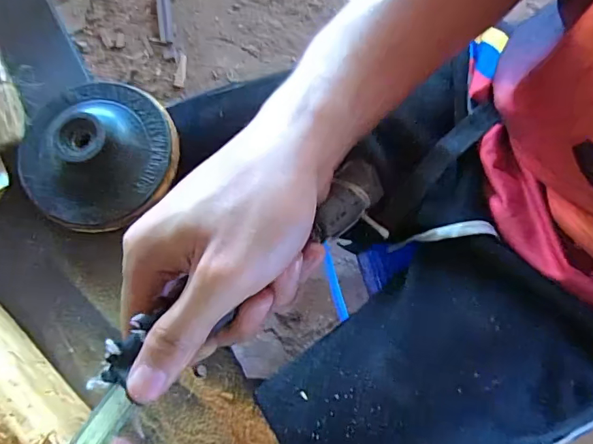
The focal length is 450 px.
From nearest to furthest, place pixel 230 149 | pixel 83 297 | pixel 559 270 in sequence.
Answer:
pixel 230 149 → pixel 83 297 → pixel 559 270

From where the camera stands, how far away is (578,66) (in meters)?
0.247

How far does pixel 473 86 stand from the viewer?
1.408 ft

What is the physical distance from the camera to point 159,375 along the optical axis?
0.614 feet

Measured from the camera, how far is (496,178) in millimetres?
411

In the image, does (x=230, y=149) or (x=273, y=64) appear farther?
(x=273, y=64)

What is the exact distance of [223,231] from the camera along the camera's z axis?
0.181 m

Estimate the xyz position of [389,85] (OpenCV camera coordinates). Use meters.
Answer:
(0.049, -0.073, 0.241)

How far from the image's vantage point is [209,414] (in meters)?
0.244

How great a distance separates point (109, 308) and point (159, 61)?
39.71 inches

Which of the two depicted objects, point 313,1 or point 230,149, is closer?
point 230,149

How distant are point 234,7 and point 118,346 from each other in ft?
3.737

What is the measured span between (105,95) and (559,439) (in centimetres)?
46.0

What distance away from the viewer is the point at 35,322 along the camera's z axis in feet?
0.843

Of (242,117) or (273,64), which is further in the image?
(273,64)

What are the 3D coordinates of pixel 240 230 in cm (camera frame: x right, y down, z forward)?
(-2.2, 0.3, 18.1)

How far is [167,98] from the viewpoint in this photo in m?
1.114

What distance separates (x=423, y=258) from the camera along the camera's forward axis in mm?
462

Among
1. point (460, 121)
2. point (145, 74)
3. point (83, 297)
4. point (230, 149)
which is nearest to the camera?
point (230, 149)

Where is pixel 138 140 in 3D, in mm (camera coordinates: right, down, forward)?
(-93, -48, 267)

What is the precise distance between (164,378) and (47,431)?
0.068m

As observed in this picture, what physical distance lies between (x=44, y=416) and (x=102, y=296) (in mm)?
69

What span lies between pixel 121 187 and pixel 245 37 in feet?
3.239
